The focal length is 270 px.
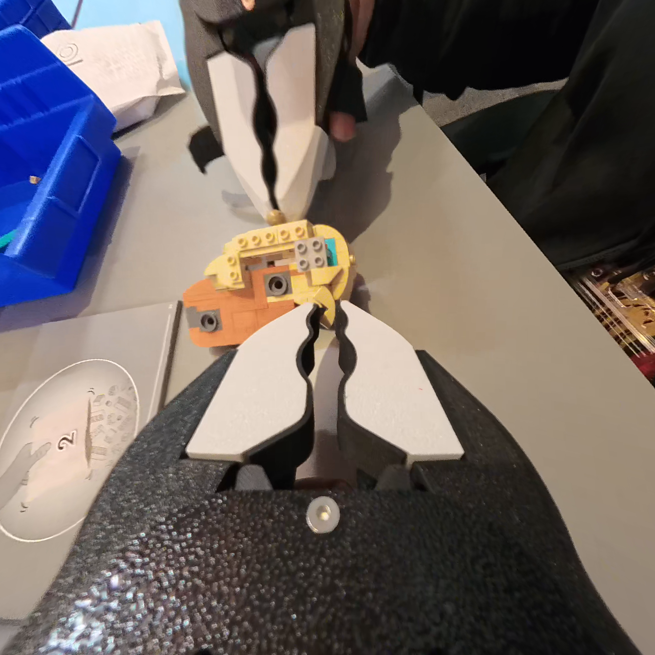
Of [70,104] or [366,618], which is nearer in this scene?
[366,618]

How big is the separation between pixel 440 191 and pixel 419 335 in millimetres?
113

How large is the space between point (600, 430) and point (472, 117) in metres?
0.381

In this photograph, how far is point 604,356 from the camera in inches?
5.37

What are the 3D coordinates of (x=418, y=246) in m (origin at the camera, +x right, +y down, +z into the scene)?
(0.061, -0.054, 0.184)

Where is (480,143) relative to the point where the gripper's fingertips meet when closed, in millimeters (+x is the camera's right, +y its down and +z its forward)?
(180, -205, 179)

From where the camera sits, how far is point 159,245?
0.788 feet

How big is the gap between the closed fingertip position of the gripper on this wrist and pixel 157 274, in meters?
0.166

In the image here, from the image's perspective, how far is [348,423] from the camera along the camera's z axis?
0.070 meters

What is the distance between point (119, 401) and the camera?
0.183 meters

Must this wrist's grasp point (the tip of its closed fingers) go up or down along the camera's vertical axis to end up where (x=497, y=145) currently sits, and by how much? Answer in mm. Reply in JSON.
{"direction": "up", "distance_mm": 198}

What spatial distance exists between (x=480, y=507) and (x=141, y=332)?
0.226 metres

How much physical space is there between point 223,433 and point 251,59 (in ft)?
0.638

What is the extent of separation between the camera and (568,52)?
0.729 feet

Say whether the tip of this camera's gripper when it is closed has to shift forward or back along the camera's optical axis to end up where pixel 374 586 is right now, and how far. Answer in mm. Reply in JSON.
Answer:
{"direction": "back", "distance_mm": 102}

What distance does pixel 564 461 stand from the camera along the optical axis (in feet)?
0.406

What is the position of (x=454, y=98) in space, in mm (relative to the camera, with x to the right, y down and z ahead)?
(120, -216, 259)

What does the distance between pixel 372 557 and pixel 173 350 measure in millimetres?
190

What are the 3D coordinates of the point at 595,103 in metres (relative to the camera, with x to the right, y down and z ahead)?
(0.149, -0.125, 0.153)

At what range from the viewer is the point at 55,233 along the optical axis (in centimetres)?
21.6

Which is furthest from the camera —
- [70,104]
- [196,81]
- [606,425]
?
[70,104]

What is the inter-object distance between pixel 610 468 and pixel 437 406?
0.111 m

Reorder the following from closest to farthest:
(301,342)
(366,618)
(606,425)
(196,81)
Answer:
(366,618)
(301,342)
(606,425)
(196,81)

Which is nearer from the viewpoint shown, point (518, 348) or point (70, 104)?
point (518, 348)

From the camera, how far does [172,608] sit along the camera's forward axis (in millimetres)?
39

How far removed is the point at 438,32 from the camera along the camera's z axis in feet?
0.664

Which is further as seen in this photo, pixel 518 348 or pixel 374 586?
pixel 518 348
